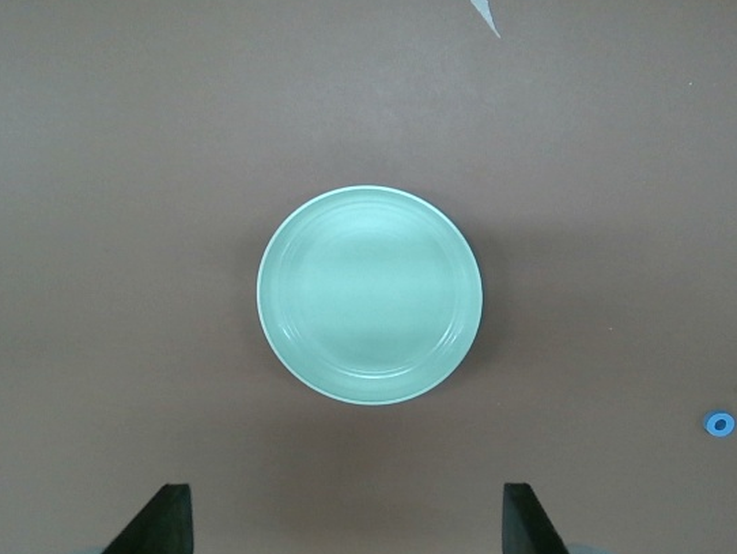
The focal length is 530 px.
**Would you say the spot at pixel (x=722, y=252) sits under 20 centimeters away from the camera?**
No.

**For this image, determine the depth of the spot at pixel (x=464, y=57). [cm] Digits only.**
43.4

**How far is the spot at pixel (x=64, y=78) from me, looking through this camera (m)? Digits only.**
0.468

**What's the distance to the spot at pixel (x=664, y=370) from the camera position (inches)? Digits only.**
18.6

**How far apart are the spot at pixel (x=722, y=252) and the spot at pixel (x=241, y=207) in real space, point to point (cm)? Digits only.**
42.4

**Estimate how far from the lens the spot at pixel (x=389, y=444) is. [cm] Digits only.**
51.5

